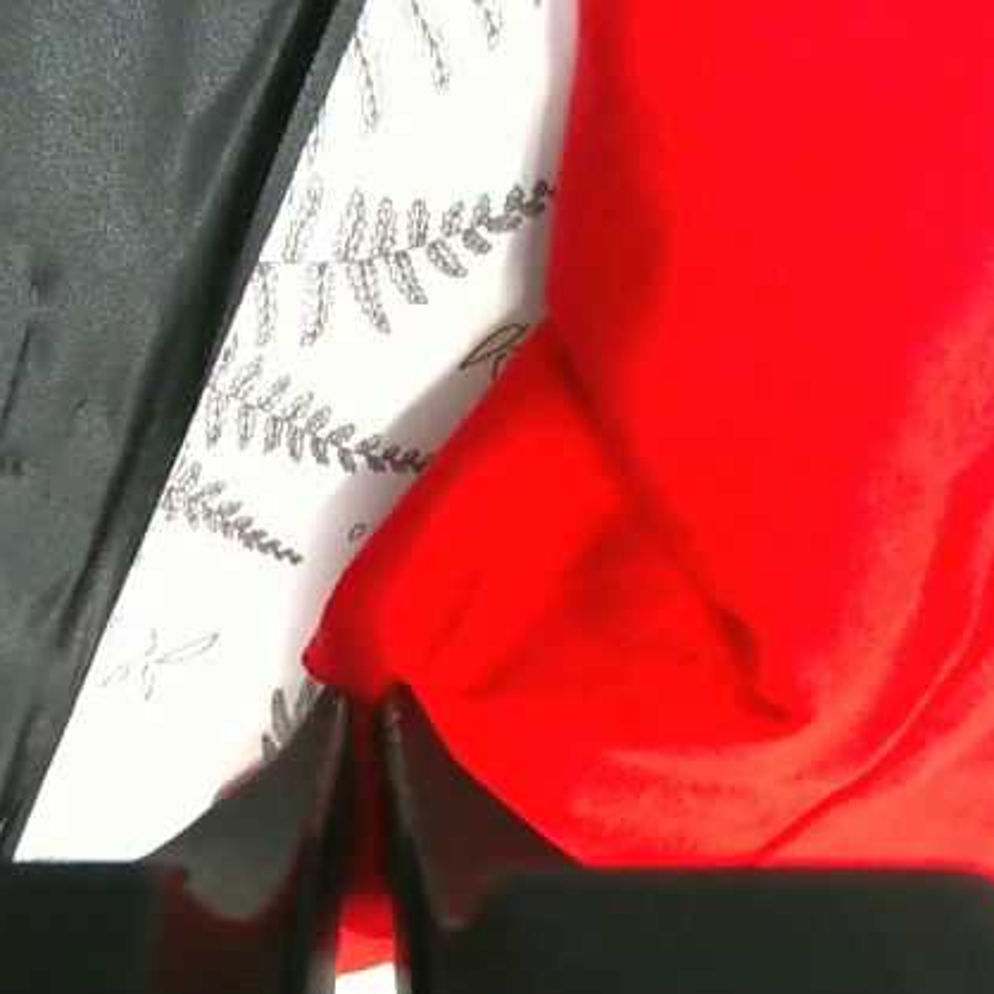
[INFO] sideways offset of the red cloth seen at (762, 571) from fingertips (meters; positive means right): 0.052
